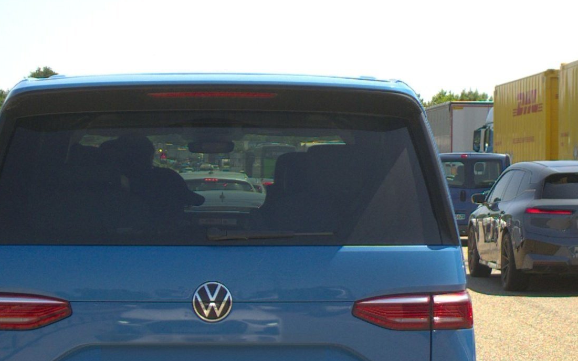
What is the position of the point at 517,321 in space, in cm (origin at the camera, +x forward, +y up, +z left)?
(1854, -145, -234)

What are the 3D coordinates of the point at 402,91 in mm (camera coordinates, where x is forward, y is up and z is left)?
(6315, 311, -397)

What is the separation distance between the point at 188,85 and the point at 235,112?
1.13 feet

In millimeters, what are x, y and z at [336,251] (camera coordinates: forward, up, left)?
(5820, -226, -155)

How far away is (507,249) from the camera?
24.7m

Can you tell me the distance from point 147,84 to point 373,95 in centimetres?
91

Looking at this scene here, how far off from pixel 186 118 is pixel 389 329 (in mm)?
956

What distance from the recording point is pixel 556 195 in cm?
2283

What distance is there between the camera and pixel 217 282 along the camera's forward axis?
5.84m

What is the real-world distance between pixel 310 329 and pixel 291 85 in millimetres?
882

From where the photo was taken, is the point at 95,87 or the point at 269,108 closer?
the point at 269,108

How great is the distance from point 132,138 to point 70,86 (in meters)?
0.42

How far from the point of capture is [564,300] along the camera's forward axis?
2179 centimetres

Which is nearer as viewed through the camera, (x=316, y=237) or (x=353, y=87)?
(x=316, y=237)

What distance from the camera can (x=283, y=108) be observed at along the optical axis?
19.2 ft

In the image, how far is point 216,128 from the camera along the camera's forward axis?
5942mm

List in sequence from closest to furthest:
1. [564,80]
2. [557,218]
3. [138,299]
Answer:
[138,299], [557,218], [564,80]

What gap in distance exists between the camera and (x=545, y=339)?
54.9 ft

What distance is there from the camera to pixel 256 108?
5.92 m

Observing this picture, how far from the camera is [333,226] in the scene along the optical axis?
6.10 metres

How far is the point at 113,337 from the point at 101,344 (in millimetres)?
56

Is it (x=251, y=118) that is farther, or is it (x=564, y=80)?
(x=564, y=80)

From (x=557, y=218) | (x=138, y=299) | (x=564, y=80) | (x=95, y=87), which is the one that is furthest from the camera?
(x=564, y=80)
